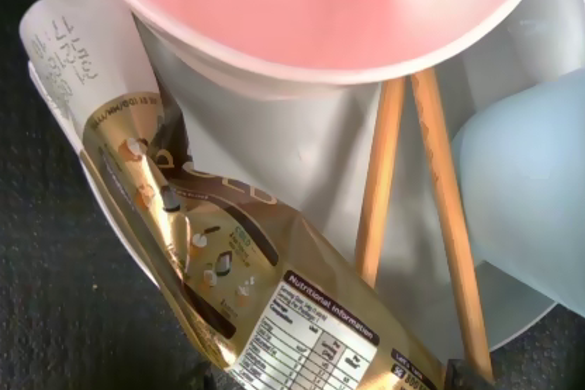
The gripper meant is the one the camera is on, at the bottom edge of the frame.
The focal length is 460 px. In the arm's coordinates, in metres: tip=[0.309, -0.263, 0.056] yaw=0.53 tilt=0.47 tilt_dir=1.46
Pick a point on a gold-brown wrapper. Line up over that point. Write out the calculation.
Gold-brown wrapper: pixel (284, 318)
Spot straight below the gripper: (317, 366)
Gap right in the image ≈ -0.007 m
Gap up in the image ≈ 0.011 m
Image right, in the arm's axes = (cos(yaw), sin(yaw)) = (cos(0.53), sin(0.53)) = (0.863, 0.506)
Image up, in the arm's axes = (-sin(yaw), cos(yaw)) = (-0.506, 0.863)
Move = gap right · image right + gap up · image up = -0.007 · (0.863, 0.506) + 0.011 · (-0.506, 0.863) = (-0.012, 0.006) m
New position = tip + move = (0.309, -0.263) + (-0.012, 0.006) = (0.297, -0.257) m
Length of the move = √((-0.012)² + 0.006²) = 0.013 m
Lined up before the move (within 0.02 m)? 0.013 < 0.02, so yes
